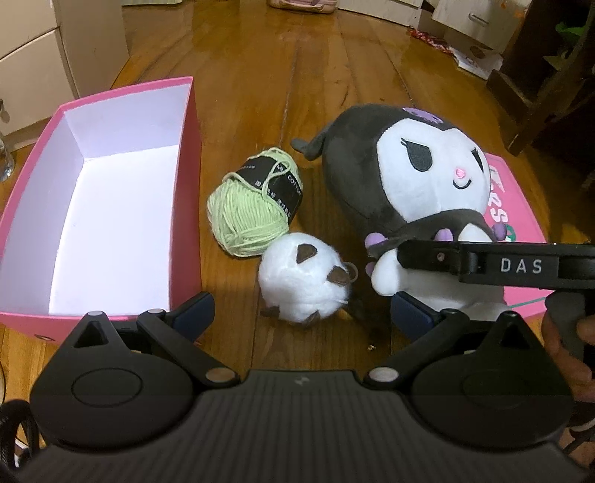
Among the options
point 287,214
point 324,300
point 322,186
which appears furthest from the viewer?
point 322,186

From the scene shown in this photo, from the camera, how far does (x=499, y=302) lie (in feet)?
0.445

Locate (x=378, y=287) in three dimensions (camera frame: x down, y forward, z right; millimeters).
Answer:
(39, 178, 52)

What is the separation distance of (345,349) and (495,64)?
1.368 meters

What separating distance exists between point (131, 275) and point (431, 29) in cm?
146.6

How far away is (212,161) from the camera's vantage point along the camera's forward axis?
0.353m

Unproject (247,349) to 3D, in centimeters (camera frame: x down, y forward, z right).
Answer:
(11.1, 23.7, -4.9)

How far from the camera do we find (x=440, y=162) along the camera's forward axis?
16.3cm

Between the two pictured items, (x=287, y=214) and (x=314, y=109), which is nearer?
(x=287, y=214)

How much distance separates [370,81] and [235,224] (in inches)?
19.70

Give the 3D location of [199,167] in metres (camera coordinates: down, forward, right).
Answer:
(-0.079, 0.329, -0.128)

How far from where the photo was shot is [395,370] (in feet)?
0.201

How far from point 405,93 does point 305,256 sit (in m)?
0.521

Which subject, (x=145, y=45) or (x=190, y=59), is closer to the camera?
(x=190, y=59)

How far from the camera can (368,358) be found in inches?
9.63

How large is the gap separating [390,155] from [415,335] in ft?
0.362

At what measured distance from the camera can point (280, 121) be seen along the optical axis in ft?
1.364

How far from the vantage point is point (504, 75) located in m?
0.667

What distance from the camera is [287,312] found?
8.92 inches

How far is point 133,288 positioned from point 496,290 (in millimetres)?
313

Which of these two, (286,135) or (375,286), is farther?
(286,135)

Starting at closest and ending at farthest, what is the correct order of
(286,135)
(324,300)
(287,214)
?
(324,300)
(287,214)
(286,135)

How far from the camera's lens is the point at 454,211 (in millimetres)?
163
